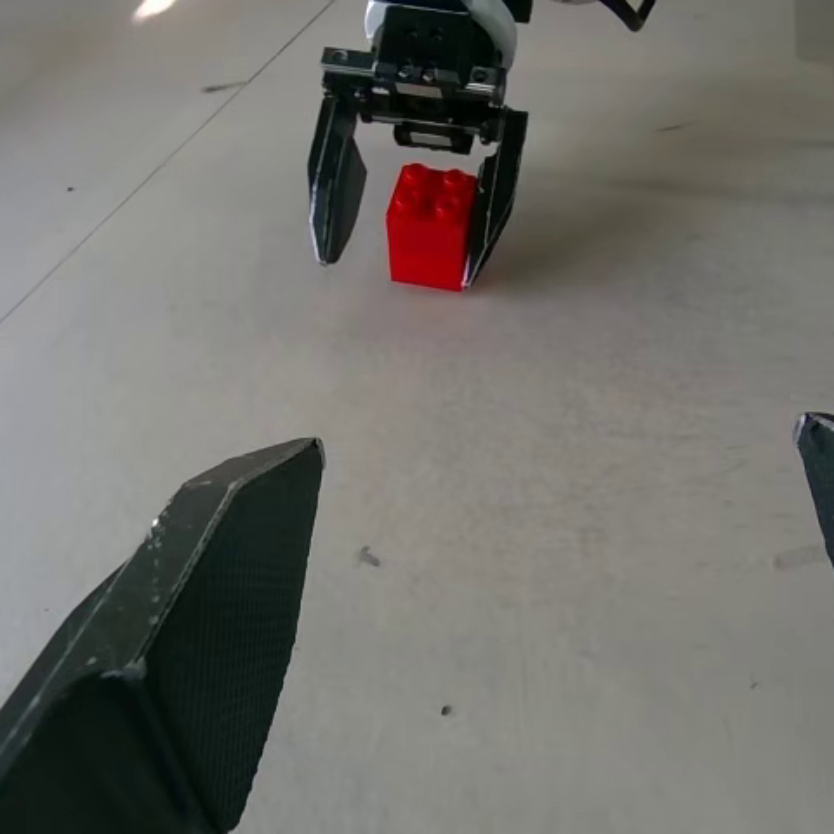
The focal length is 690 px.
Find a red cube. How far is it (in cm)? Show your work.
Location: (431, 204)
Edge pixels: (420, 285), (435, 171)
Apparent size = sqrt((435 - 420)**2 + (285 - 171)**2) = 115 px
Physical size ~ 4.6 cm
Depth = focal length * physical size / apparent size = 690 * 4.6 / 115 = 27.6 cm
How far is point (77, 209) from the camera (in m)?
0.35
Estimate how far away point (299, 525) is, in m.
0.09
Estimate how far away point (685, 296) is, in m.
0.27
